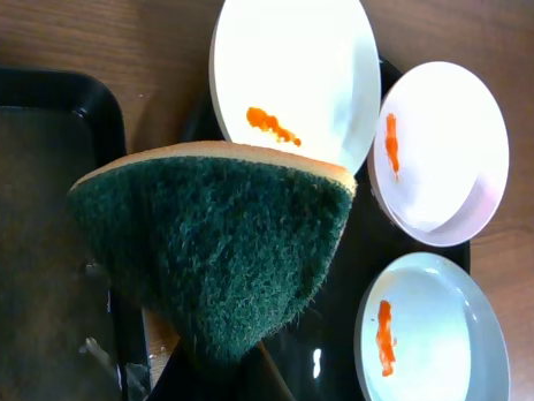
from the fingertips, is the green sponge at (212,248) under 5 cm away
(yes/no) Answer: Yes
